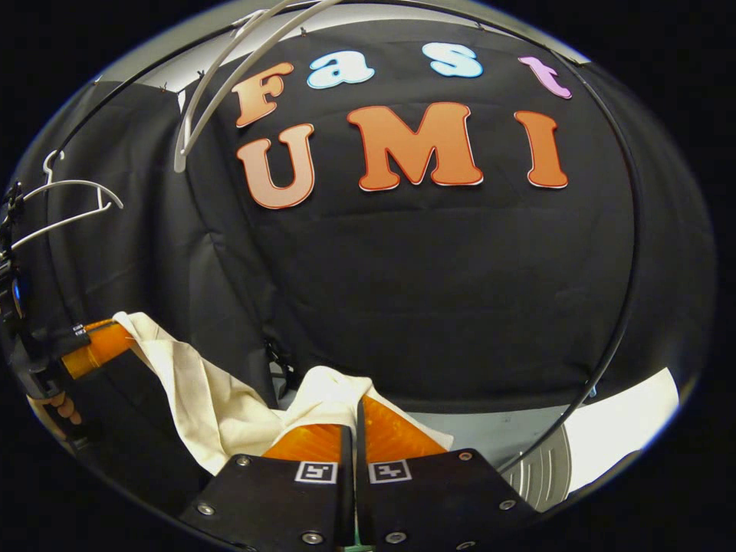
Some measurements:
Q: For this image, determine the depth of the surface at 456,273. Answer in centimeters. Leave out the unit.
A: 79.5
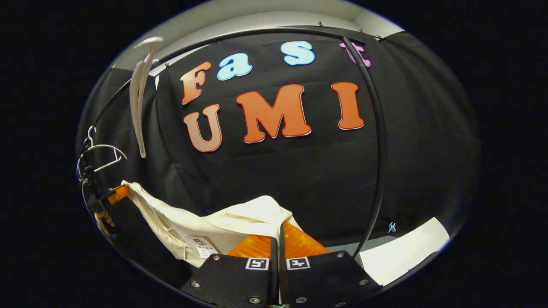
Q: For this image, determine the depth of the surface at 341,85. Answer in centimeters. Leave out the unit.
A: 62.9
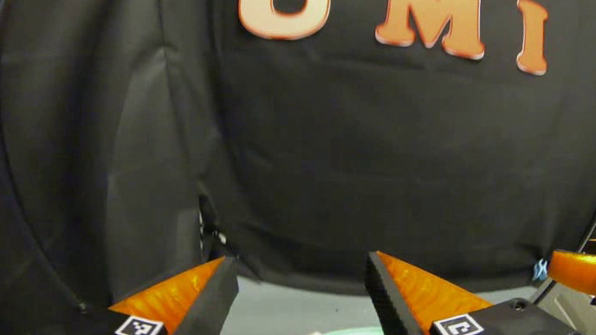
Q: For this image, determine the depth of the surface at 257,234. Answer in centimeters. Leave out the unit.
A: 102.9
